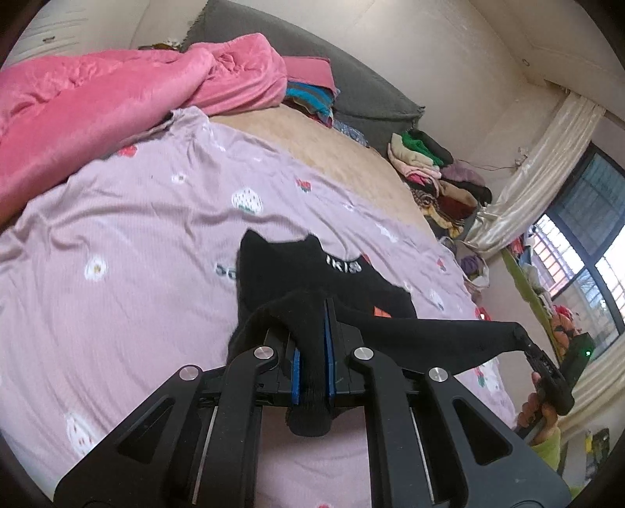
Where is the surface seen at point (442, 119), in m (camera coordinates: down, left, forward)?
(-1.336, -1.353, 1.964)

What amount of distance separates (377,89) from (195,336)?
219.0cm

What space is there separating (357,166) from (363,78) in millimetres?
1133

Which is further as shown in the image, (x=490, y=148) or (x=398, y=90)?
(x=490, y=148)

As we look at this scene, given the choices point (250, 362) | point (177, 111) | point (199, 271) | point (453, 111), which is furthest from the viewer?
point (453, 111)

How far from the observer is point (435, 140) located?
6.909 ft

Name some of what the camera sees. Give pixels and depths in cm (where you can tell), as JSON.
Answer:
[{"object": "small black garment", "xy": [297, 281], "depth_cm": 34.8}, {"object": "pink quilt", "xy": [97, 102]}, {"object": "lilac strawberry-print sheet", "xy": [129, 219], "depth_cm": 26.3}]

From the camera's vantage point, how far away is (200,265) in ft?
0.96

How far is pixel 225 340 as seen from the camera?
25.3 centimetres

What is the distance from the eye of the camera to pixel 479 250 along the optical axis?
1.66 meters

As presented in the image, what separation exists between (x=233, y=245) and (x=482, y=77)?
9.807ft

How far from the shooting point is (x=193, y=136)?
467 millimetres

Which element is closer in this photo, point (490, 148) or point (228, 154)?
point (228, 154)

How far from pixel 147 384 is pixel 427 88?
2672 millimetres

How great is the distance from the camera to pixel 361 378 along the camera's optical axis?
0.226ft

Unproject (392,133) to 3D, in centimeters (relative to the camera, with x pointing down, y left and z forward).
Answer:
(-104.0, -72.4, 191.1)

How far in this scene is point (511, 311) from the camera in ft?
4.63

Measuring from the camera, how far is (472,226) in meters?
1.83
